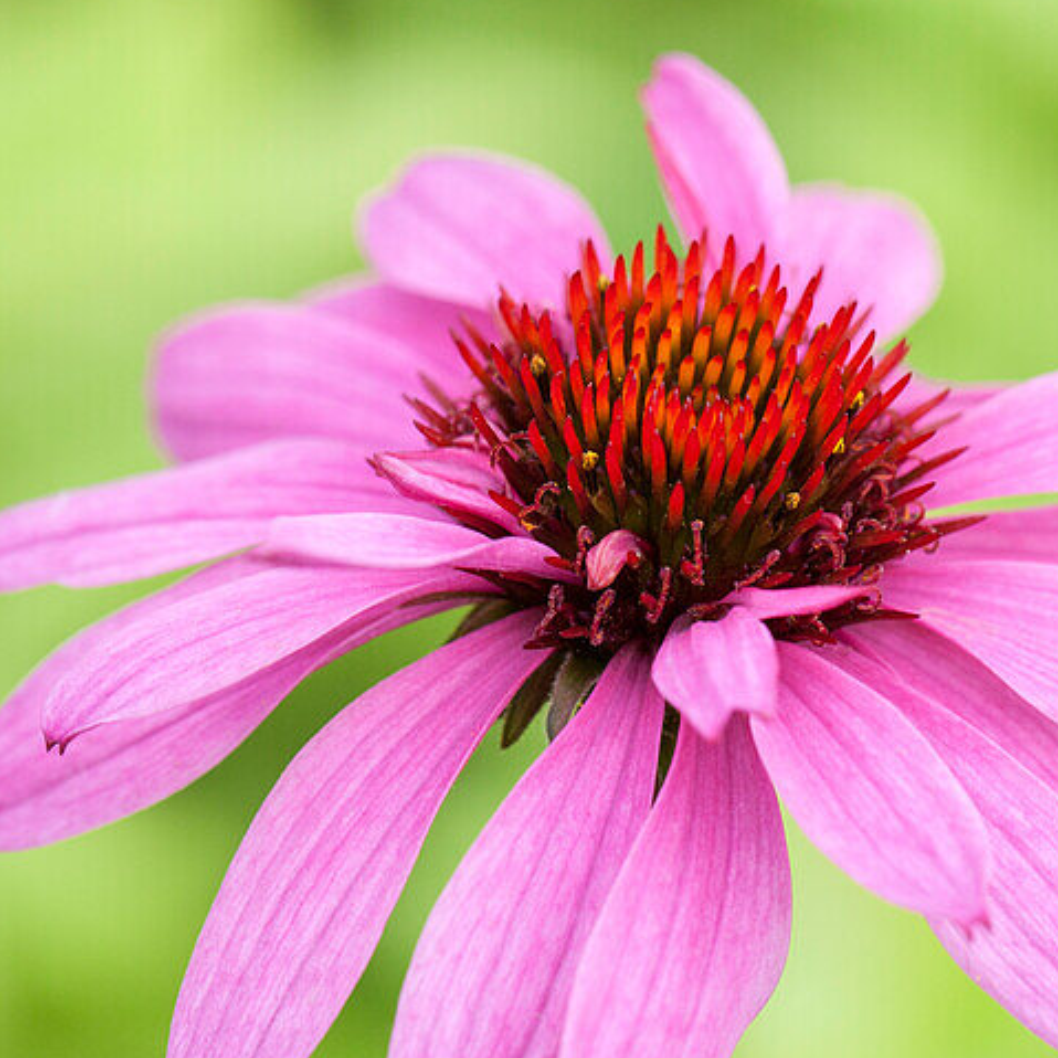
Operator: depth of the magenta petal at [511, 964]
Spell it out.
Robot: Nineteen centimetres.
Operator: Which one is more in the foreground, pixel [862, 230] or the red disc floret?
Robot: The red disc floret.
Operator: How far do you reckon the coneflower bloom at [668, 652] is from pixel [738, 376]? Spell it out.
Robot: Three centimetres.
Operator: From this vantage point, how far off is the coneflower bloom? Spell it out.
Robot: Nineteen centimetres.
Operator: What is the distance between the camera and pixel [756, 904]? Spell it out.
Robot: Nineteen centimetres.
